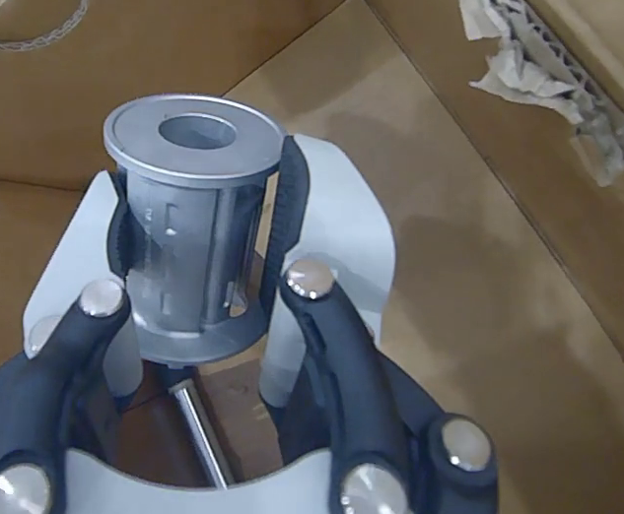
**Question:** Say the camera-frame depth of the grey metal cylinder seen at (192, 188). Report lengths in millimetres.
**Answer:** approximately 101 millimetres

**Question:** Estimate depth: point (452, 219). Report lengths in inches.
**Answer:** approximately 9.9 inches

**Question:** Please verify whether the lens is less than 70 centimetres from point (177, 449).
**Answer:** yes

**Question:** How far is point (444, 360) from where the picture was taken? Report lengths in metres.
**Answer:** approximately 0.257 metres

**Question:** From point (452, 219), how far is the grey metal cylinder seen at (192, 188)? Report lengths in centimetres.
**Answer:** approximately 17.6 centimetres

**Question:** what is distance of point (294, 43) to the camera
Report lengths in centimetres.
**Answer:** approximately 26.8 centimetres

